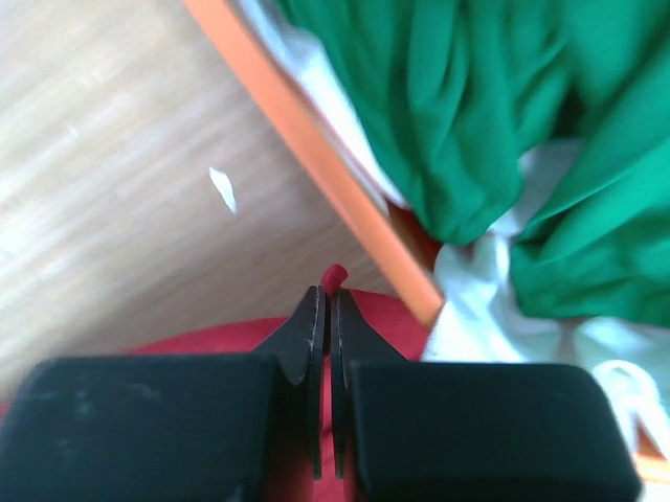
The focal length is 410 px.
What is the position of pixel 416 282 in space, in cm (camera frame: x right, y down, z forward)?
(2.1, 0.9, 10.9)

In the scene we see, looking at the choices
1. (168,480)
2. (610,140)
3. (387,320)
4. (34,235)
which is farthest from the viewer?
(34,235)

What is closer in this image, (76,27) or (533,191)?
(533,191)

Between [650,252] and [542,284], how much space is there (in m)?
0.034

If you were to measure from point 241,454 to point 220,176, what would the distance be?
0.851ft

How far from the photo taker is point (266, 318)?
0.289 m

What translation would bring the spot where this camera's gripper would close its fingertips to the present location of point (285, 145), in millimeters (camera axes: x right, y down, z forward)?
(-30, -86, 117)

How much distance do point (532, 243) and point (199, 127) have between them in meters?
0.215

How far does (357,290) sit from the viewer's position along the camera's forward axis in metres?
0.281

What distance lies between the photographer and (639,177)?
0.128 m

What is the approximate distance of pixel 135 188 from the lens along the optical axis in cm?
27.7

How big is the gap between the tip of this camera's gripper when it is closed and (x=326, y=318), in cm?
3.7

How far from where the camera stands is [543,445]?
0.100ft

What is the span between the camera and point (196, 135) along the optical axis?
268 mm

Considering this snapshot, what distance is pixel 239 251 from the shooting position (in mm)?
281

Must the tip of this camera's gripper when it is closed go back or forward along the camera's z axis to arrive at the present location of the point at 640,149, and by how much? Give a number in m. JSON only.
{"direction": "back", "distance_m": 0.025}

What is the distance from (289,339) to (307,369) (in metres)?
0.021

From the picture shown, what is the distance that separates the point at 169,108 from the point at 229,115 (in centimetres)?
4.1

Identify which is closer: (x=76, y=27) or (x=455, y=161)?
(x=455, y=161)

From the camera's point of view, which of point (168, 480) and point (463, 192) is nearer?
point (168, 480)

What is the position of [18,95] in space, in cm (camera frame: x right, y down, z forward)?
(-21.1, -10.3, 27.0)

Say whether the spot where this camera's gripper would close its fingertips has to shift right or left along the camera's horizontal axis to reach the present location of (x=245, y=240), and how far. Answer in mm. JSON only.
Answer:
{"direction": "left", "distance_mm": 59}

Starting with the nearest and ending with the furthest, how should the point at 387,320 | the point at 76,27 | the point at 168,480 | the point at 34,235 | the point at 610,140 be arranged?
the point at 168,480 → the point at 610,140 → the point at 387,320 → the point at 76,27 → the point at 34,235

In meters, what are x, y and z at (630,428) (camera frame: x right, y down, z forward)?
(0.078, 0.047, 0.108)

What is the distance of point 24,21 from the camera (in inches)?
10.26

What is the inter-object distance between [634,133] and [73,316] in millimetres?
343

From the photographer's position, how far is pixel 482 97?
0.463 ft
